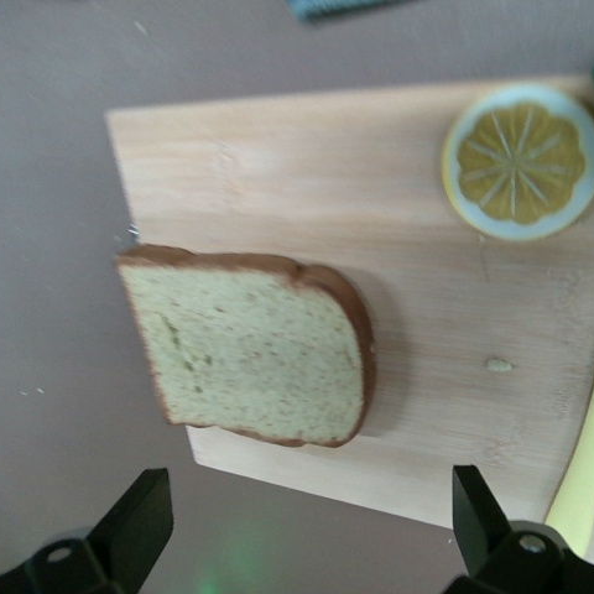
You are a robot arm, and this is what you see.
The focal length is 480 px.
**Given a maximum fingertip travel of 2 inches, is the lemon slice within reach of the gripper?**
Nope

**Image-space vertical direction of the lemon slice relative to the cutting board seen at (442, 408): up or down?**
Up

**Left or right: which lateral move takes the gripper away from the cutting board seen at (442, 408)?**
Left

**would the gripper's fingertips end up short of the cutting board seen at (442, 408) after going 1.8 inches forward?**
Yep

